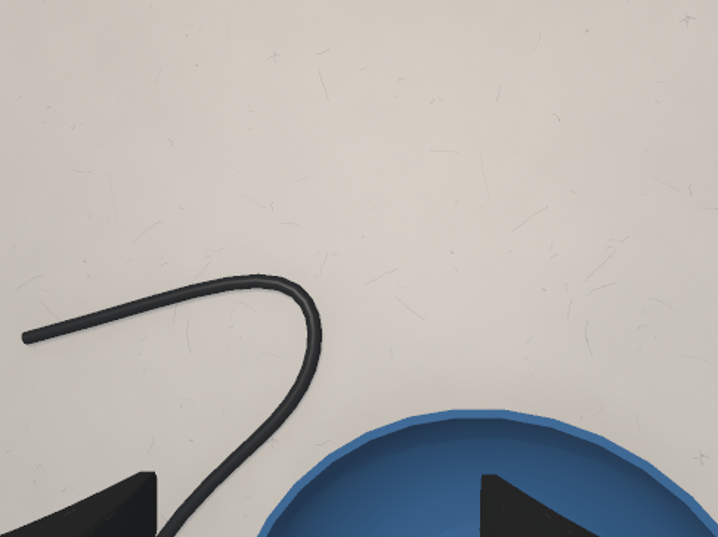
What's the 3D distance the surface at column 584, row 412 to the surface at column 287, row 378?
approximately 0.128 m

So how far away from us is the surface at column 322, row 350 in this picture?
approximately 0.286 m

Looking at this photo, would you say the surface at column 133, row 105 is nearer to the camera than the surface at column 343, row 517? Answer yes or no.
no

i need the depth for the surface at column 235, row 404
approximately 0.292 m

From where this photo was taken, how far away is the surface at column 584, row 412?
approximately 0.262 m

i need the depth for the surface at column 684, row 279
approximately 0.259 m

